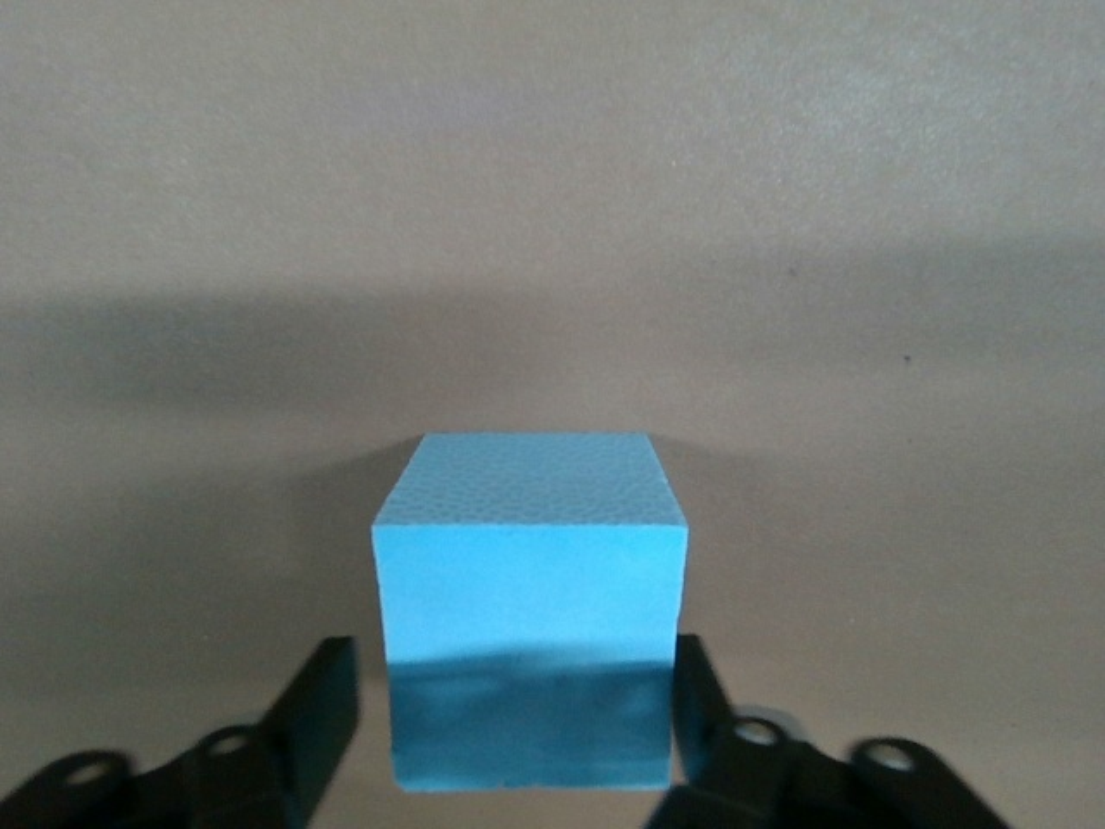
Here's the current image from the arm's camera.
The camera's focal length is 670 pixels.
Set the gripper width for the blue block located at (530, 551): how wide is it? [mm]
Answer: Roughly 55 mm.
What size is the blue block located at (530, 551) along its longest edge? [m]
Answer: It comes to about 0.078 m.
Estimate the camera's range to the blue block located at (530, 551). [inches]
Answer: Its depth is about 4.7 in.
